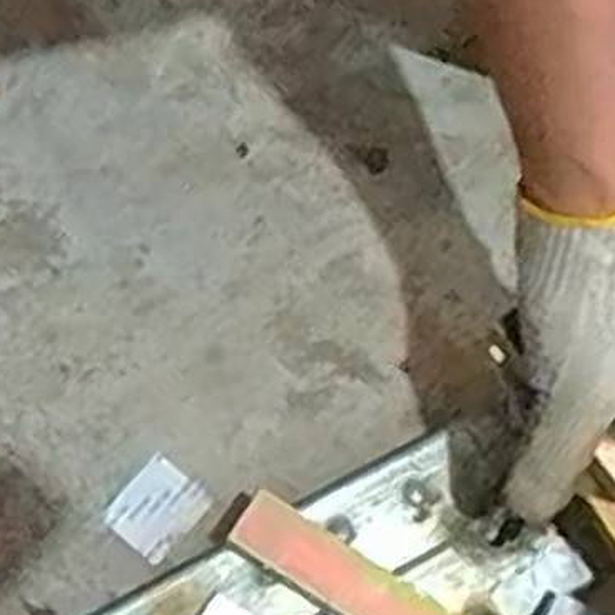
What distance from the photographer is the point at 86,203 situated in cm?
62.2

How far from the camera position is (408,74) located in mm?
654

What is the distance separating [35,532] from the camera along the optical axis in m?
0.570

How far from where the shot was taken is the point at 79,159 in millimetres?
629

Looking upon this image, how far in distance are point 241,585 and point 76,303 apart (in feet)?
0.593

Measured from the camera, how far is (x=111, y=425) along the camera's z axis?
0.589 m

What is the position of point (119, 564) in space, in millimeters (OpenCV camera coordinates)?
(-96, 131, 567)

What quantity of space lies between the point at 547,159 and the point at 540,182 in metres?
0.011

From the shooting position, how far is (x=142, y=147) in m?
0.631

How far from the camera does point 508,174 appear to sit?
0.637 meters

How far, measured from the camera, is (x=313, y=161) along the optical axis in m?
0.638

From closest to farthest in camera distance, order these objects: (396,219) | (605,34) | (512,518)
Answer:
(605,34)
(512,518)
(396,219)

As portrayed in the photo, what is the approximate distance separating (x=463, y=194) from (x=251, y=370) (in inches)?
6.23

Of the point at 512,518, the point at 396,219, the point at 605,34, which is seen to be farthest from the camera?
the point at 396,219

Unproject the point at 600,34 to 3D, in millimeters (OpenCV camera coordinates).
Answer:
(104, -97, 398)

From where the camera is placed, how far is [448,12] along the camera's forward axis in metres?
0.659

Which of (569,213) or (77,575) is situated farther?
(77,575)

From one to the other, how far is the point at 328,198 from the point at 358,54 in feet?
0.307

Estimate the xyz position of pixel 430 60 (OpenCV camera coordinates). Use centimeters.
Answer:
(7.2, -14.4, 65.4)

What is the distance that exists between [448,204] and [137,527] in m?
0.247

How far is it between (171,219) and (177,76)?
0.088 meters

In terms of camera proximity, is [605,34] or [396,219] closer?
[605,34]

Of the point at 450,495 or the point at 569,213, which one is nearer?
the point at 569,213
